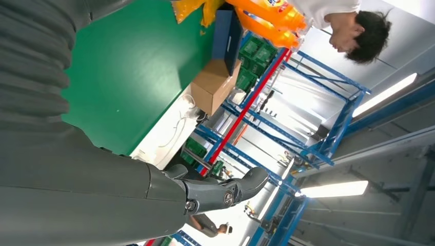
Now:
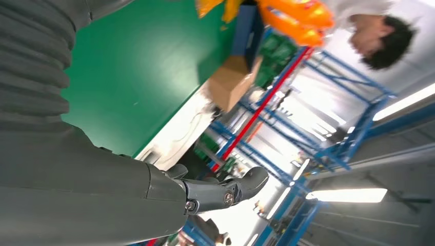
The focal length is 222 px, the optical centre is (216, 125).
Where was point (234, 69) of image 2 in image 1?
[215, 73]
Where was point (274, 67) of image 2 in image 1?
[255, 70]
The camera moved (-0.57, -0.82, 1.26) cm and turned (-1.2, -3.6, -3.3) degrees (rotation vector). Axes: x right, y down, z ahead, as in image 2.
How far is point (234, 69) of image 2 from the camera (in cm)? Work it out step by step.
Same point in image 1: (215, 73)
Lens distortion: small
Corrected for the turn = (215, 73) rotated by (1.2, 3.6, 3.3) degrees = (232, 68)
Shift in x = 232 − 234 = -2 px, too small to triangulate
Estimated depth ≈ 91.1 cm
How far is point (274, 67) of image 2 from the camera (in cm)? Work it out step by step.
Same point in image 1: (255, 70)
Lens distortion: small
Corrected for the turn = (255, 70) rotated by (1.2, 3.6, 3.3) degrees = (273, 67)
Shift in x = 273 − 274 = -1 px, too small to triangulate
Estimated depth ≈ 271.5 cm
